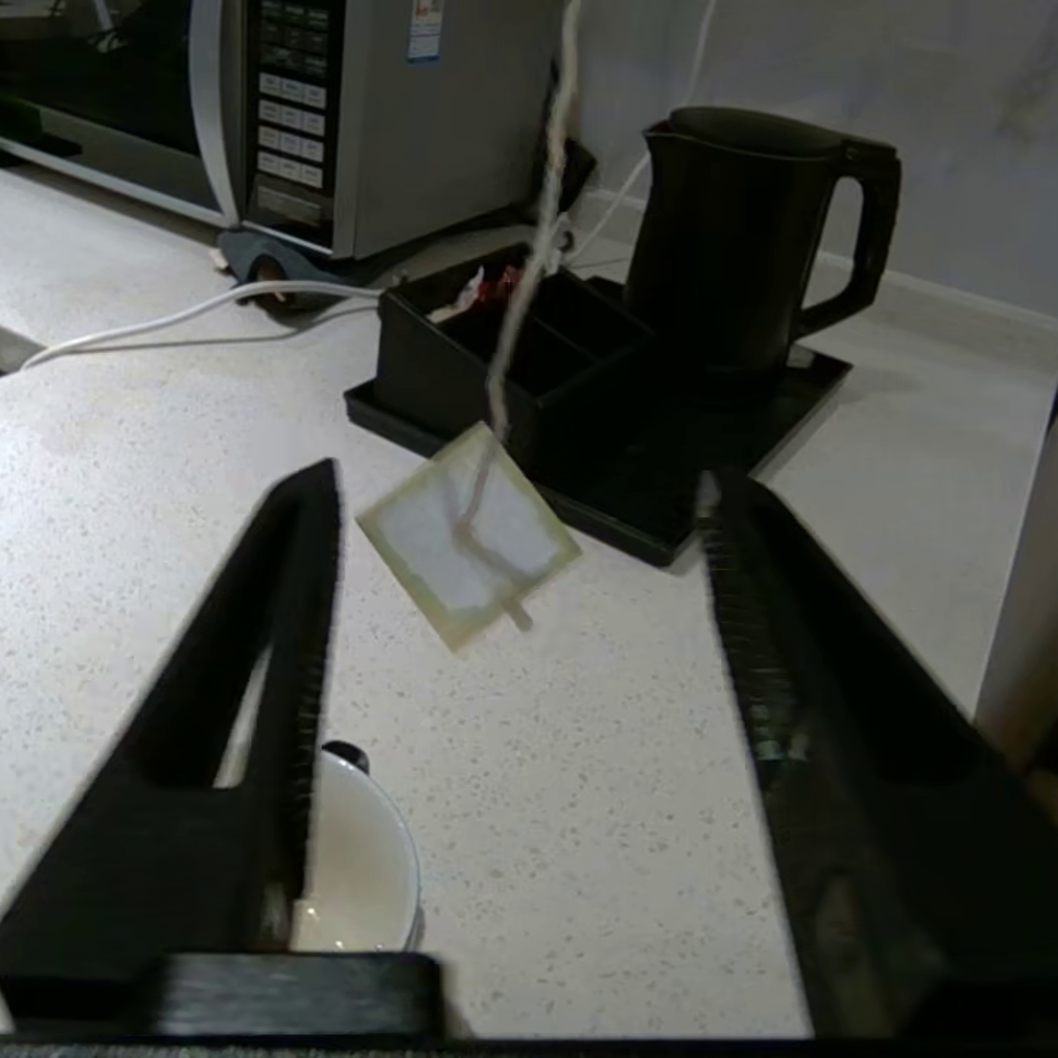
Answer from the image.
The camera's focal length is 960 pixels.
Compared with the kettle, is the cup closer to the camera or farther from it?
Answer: closer
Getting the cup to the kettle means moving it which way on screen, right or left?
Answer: right
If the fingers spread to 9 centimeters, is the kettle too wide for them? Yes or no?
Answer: yes
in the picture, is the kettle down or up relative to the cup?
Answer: up
